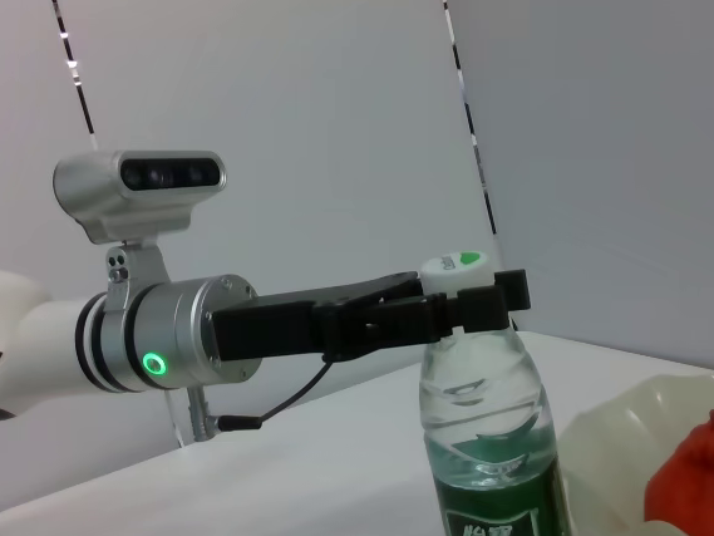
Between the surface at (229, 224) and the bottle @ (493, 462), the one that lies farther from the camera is the surface at (229, 224).
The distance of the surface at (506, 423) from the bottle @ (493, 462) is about 0.02 metres.
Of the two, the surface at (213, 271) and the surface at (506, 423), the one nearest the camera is the surface at (506, 423).
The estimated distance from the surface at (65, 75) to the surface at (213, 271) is 0.24 metres.
